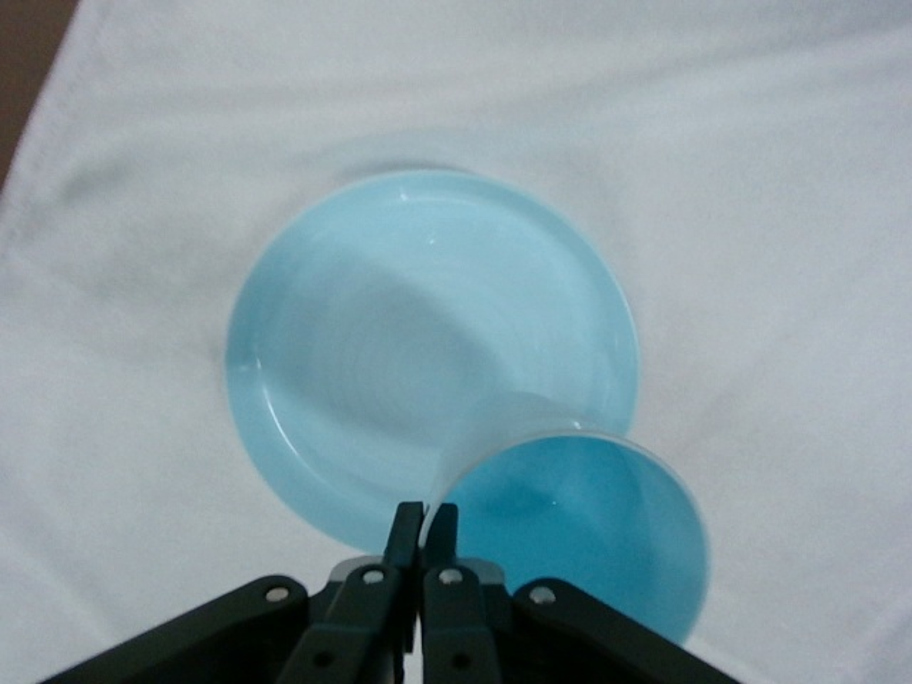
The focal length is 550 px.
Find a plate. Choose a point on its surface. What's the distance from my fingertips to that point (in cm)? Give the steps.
Where the fingertips would meet: pixel (425, 556), depth ≈ 16.4 cm
Plate: pixel (422, 292), depth ≈ 24.4 cm
Ahead = object depth − fingertip depth = 24.4 − 16.4 = 8.0 cm
Right of the fingertips ≈ -0.6 cm
Down from the fingertips ≈ -8.7 cm
Straight-line distance = √(ahead² + right² + down²) = √(8.0² + (-0.6)² + (-8.7)²) = 11.8 cm
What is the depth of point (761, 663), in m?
0.305
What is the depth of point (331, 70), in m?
0.223
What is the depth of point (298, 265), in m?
0.241
